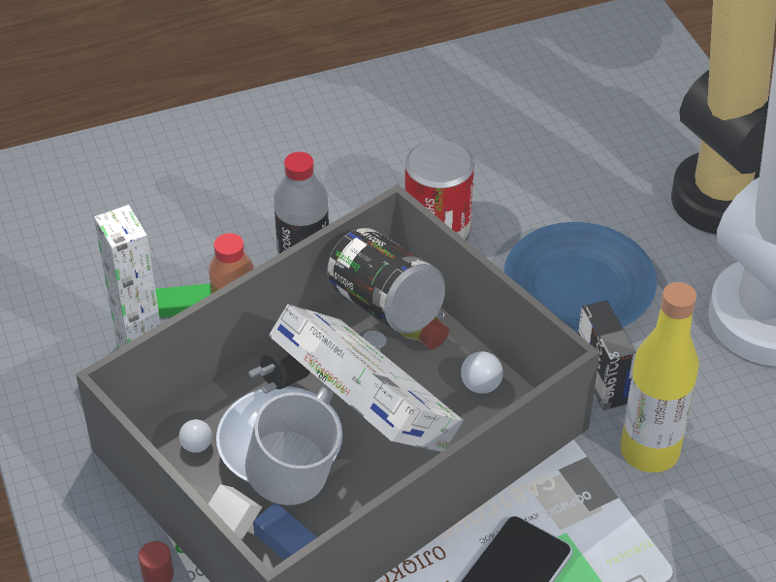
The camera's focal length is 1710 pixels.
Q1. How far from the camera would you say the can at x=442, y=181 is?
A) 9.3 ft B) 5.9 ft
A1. B)

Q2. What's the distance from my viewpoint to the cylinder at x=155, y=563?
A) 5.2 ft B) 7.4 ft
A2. A)

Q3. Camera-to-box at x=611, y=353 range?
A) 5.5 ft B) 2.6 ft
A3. A)

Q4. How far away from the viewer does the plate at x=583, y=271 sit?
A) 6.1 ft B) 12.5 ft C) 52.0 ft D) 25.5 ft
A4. A)

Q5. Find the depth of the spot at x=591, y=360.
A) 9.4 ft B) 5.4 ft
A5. B)

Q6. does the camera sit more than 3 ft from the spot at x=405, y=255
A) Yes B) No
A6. A)

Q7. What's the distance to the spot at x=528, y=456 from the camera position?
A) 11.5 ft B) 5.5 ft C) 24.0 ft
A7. B)

